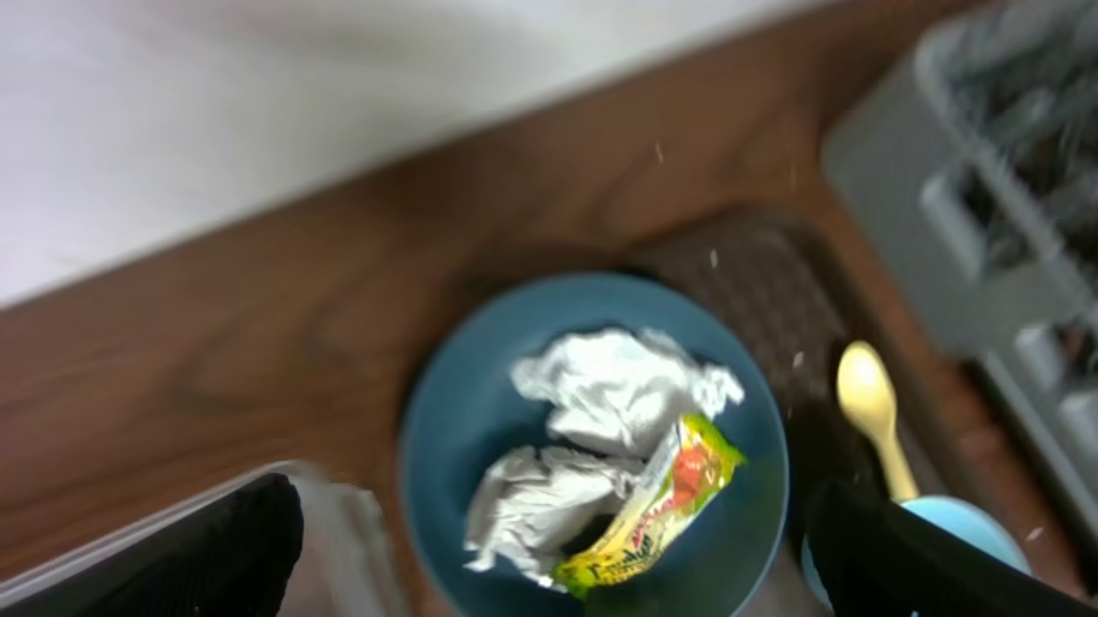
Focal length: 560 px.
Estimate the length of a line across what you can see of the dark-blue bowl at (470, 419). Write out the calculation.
True size ≈ 20.3 cm
Edge pixels: (402, 445), (784, 445)
Size in the image = 784 − 402 = 382 px
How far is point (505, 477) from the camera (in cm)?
30.2
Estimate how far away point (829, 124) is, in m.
0.409
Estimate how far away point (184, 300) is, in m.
0.368
